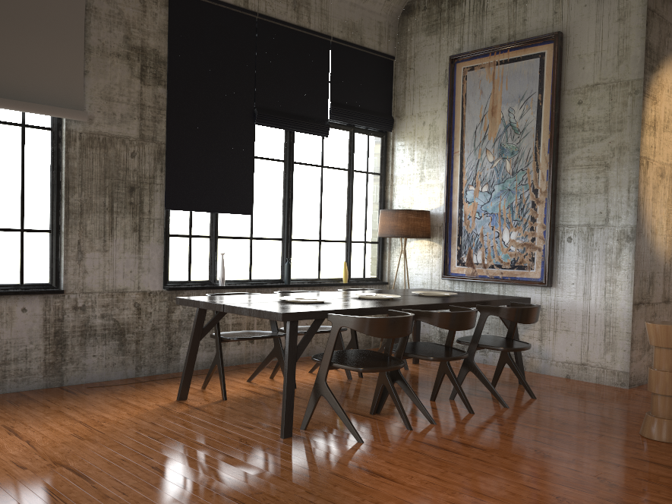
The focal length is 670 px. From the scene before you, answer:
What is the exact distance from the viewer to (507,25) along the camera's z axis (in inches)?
350

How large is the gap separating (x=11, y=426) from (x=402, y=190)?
642 centimetres

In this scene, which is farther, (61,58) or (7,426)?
(61,58)

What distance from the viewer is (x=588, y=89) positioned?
26.5 feet

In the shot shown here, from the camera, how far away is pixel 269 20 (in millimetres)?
8611

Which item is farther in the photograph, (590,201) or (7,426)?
(590,201)

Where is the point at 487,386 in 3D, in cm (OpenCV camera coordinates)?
(151, 134, 665)

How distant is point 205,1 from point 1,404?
4967mm

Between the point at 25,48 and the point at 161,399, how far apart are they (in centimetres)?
363

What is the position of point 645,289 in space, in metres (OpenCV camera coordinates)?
(3.62, 0.44, 7.88)

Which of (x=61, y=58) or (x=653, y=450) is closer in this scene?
(x=653, y=450)

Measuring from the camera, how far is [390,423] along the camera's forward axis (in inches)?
229

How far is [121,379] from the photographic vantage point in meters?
7.34

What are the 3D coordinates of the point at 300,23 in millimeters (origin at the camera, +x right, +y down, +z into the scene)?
(-471, -3013, 8964)

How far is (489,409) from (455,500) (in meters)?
2.49

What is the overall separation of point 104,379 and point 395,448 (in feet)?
11.9

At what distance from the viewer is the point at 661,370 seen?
18.4ft

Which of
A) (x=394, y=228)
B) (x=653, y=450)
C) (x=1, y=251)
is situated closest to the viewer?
(x=653, y=450)

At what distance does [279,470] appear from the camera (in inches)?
179

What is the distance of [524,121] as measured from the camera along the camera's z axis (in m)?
8.62

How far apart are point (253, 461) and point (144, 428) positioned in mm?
1236

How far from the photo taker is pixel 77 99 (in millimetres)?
6891

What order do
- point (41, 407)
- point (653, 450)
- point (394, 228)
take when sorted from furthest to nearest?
point (394, 228) → point (41, 407) → point (653, 450)
